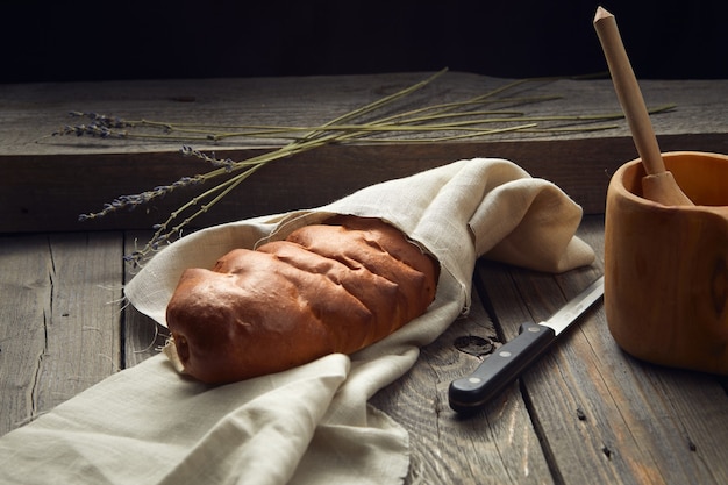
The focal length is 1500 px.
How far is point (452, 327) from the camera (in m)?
1.263
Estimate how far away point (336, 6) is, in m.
1.760
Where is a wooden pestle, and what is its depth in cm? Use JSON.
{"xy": [636, 116], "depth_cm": 114.8}
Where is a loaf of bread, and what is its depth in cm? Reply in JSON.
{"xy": [299, 300], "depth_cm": 116.3}
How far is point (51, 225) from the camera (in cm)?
146.9
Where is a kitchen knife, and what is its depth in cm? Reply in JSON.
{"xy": [518, 354], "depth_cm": 116.2}
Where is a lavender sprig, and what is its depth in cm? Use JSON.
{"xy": [141, 198], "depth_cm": 138.7}
